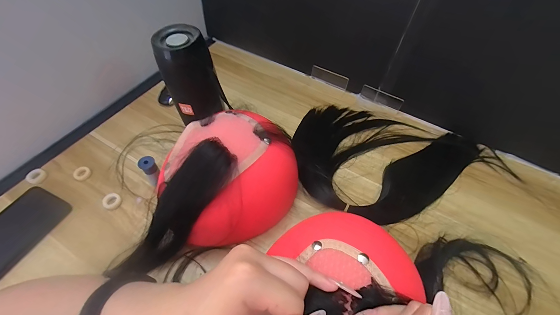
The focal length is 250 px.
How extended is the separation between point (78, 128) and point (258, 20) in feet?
1.576

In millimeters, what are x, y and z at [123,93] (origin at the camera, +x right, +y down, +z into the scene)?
(-310, -126, 498)

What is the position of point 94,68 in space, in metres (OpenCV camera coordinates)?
(-0.278, -0.134, 0.378)

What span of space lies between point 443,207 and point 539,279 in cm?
13.3

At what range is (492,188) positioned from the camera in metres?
0.404

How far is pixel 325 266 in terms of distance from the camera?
21.6cm

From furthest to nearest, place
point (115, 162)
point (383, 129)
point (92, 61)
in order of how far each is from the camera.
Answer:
point (383, 129) → point (115, 162) → point (92, 61)

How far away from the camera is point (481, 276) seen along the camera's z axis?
1.075 feet

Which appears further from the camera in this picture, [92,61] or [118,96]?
[118,96]

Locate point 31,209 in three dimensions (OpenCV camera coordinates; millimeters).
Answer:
(-359, 75, 364)

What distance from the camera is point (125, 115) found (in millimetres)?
472

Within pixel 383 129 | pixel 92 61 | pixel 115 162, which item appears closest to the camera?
pixel 92 61

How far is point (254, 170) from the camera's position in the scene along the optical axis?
0.287 m

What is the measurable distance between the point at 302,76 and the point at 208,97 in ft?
0.906

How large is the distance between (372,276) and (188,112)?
310 millimetres

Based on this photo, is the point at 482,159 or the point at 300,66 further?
the point at 300,66

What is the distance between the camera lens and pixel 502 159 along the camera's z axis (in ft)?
1.453

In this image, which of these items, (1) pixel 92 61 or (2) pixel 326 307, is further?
(1) pixel 92 61

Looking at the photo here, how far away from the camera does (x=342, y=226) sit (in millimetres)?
281

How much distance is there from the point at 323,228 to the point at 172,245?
18.0 cm

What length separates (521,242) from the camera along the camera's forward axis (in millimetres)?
359

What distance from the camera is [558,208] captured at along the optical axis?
0.389 m

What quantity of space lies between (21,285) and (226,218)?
0.665 feet
